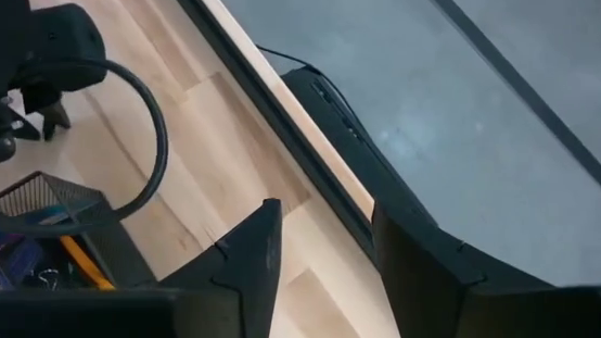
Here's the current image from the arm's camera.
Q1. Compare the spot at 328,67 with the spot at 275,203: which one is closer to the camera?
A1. The spot at 275,203.

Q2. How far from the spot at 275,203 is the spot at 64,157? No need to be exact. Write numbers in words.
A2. Thirty-four centimetres.

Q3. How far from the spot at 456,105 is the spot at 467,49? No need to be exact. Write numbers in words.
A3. Twenty-six centimetres.

